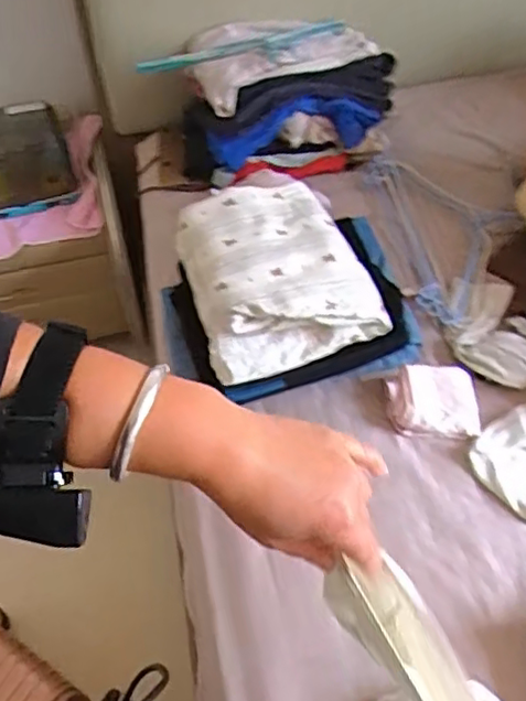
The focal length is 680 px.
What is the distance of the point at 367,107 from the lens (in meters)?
1.179

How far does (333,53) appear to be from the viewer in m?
1.114

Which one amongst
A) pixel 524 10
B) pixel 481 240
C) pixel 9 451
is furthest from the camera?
pixel 524 10

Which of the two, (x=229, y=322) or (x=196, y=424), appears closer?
(x=196, y=424)

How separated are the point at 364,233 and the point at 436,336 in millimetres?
193

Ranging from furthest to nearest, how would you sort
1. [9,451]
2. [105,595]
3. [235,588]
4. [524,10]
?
[524,10] → [105,595] → [235,588] → [9,451]

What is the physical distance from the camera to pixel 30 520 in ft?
1.163

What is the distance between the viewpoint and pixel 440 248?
105.7 centimetres

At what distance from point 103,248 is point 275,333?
0.728 m

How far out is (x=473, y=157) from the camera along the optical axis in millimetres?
1216

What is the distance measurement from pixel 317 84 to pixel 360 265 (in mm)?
422

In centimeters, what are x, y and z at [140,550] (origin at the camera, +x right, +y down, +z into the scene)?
(-21.2, 34.6, 117.6)

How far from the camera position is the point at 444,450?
2.818 feet

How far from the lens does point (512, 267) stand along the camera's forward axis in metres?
1.026

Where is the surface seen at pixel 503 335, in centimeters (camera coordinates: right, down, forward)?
(33.5, -2.1, 95.4)

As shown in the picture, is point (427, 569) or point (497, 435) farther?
point (497, 435)

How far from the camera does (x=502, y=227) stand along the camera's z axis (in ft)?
3.575

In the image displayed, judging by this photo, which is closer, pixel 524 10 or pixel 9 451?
pixel 9 451

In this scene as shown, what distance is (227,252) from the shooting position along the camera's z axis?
882 millimetres

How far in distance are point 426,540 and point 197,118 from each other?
777 millimetres

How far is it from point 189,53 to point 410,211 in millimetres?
499

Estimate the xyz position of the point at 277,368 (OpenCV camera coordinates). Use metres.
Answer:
(0.018, 0.023, 0.849)

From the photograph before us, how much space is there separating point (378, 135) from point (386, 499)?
0.658m
